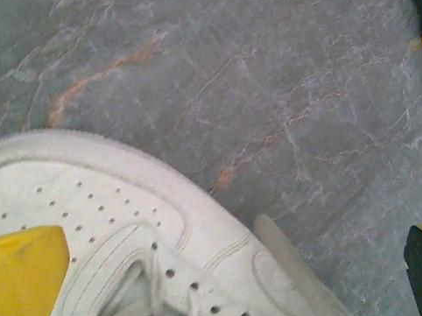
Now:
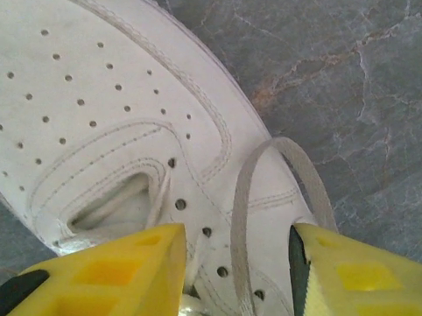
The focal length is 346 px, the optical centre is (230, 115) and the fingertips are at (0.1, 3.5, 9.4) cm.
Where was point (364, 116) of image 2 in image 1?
[300, 176]
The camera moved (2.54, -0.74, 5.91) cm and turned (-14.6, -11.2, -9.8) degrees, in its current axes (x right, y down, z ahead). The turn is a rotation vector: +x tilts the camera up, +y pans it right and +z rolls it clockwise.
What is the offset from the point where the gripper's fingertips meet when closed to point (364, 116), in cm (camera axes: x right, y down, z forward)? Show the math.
Match in image 1: (300, 176)
Lens distortion: small
With the camera's turn undone = (300, 176) rotated by (14.6, 11.2, 9.8) degrees = (368, 106)
Shift in y = 106 - 116 = -10 px
Pixels from centre = 106 - 115 = -9 px
Depth = (focal length · move down - pixels from centre · move ahead) / shift = (346 · (-0.74) - (-9) · 5.91) / (-10) = (-256.04 - (-53.19)) / (-10) = -202.85 / (-10) = 20.3 cm
Right of the camera = (x - centre x) · depth / focal length = (364 - 230) · 20.3 / 346 = 7.9 cm
Down from the camera = (y - centre y) · depth / focal length = (116 - 115) · 20.3 / 346 = 0.1 cm
Offset = (right, down, depth) - fingertips = (7.9, 0.1, 20.3) - (0.1, 3.5, 9.4) = (7.8, -3.4, 10.9) cm
Would closing now pinch that exact spot? no
